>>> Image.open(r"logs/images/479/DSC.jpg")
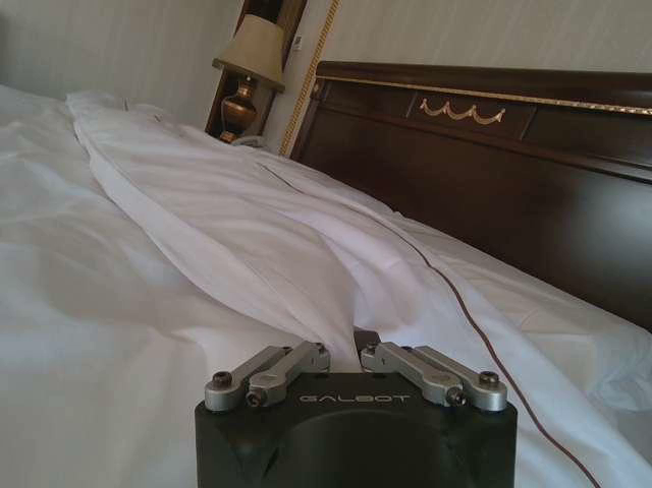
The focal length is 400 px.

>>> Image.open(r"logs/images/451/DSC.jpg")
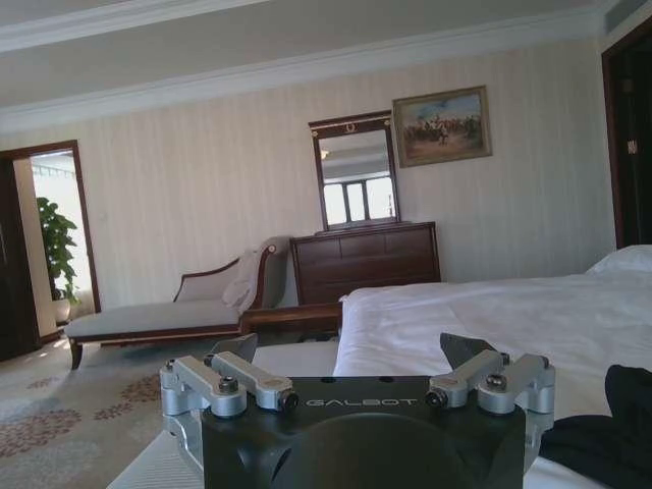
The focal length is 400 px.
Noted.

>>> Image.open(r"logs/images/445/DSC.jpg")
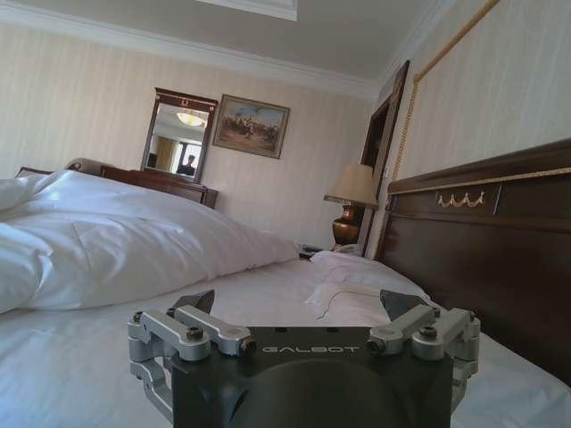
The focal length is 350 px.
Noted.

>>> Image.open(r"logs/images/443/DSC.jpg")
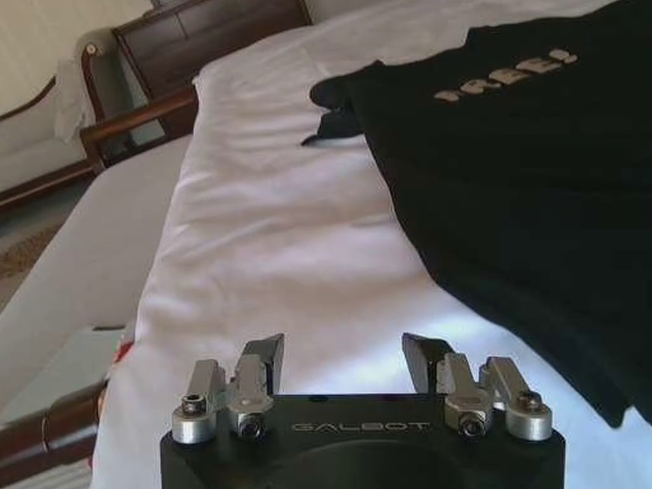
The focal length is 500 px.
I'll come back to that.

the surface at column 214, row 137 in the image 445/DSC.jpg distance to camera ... 13.3 ft
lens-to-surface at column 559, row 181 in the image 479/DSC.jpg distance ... 3.3 ft
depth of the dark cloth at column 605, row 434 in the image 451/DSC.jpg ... 1.4 ft
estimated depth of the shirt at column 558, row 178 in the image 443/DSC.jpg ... 1.3 ft
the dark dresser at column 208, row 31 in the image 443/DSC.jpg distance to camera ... 10.0 ft
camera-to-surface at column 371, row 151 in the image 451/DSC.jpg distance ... 11.7 ft
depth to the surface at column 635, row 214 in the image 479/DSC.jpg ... 2.9 ft
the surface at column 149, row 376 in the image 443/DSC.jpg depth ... 1.2 ft
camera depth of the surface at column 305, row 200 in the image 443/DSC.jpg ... 1.7 ft
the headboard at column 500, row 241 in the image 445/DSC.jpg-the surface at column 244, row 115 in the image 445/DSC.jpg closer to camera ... the headboard at column 500, row 241 in the image 445/DSC.jpg
